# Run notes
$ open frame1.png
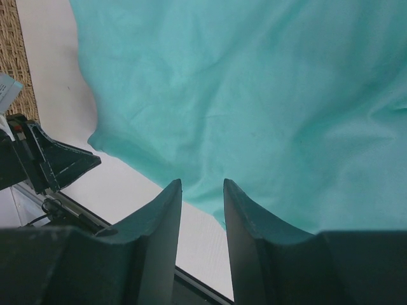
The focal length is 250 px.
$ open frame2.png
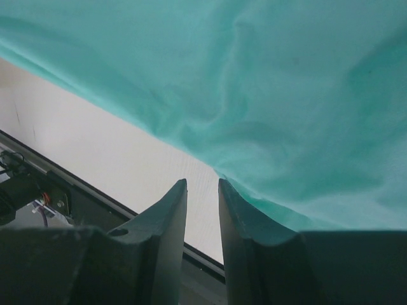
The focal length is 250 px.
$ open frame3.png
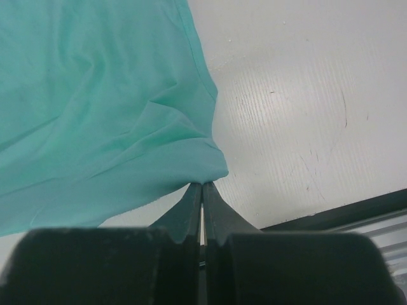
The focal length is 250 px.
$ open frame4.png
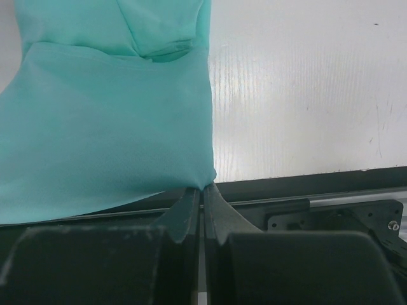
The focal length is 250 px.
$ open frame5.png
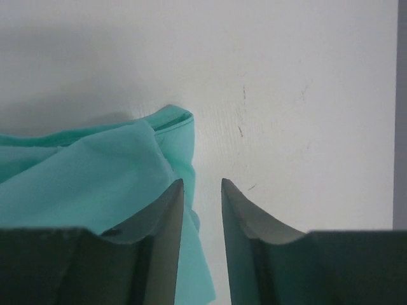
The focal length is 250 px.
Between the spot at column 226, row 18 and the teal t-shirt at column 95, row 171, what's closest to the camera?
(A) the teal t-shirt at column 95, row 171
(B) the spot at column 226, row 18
(A)

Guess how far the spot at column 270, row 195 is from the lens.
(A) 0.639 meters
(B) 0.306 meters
(B)

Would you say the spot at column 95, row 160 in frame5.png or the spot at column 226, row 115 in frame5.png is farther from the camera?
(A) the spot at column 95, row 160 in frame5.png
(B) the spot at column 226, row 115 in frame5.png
(B)

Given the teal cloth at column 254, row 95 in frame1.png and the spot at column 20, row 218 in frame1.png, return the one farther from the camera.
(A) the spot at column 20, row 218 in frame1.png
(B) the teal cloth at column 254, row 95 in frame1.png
(A)

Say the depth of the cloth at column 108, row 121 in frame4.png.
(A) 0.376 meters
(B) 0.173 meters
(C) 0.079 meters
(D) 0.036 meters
(B)

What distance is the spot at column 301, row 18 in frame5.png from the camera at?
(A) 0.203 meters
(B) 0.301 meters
(B)

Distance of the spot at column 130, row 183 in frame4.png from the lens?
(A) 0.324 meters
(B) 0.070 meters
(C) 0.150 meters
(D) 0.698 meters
(C)

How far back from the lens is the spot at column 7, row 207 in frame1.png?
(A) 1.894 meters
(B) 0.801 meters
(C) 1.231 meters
(B)

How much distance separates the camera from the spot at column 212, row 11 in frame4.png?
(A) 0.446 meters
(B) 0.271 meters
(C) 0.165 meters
(B)

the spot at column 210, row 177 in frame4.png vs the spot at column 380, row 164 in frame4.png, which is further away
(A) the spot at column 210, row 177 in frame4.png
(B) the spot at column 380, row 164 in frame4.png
(B)

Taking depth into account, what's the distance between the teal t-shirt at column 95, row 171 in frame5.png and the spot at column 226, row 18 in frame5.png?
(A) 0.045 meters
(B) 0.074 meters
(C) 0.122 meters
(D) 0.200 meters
(D)

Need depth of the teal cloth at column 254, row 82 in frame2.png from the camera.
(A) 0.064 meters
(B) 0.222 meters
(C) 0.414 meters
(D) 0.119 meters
(B)

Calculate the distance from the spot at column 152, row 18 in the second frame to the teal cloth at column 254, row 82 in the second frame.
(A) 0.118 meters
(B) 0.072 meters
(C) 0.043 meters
(A)

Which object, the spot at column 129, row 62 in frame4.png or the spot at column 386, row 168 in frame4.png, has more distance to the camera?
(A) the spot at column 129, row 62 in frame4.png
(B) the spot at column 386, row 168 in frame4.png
(B)

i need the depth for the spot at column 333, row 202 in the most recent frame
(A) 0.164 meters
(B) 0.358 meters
(B)

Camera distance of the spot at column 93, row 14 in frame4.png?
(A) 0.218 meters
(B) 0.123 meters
(A)

